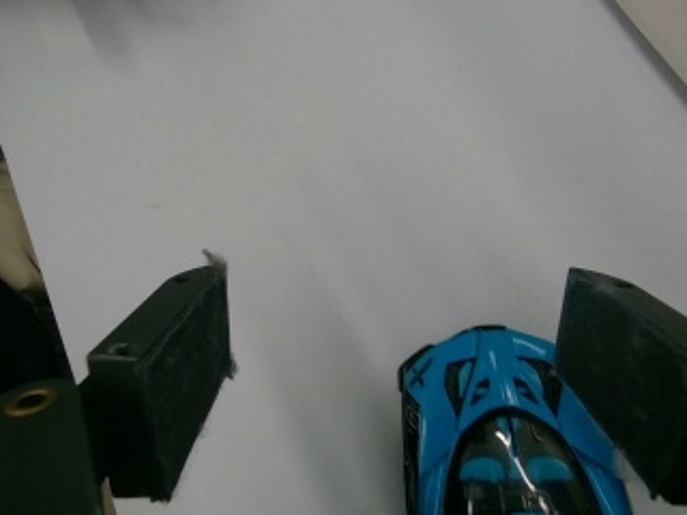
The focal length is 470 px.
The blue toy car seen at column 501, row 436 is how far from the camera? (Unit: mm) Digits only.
143
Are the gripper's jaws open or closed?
Wide open
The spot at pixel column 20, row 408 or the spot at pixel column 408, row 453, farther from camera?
spot at pixel column 408, row 453
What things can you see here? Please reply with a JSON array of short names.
["blue toy car", "left gripper finger", "right gripper finger", "white surface"]
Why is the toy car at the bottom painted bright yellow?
The toy car is actually blue with black parts, not yellow.
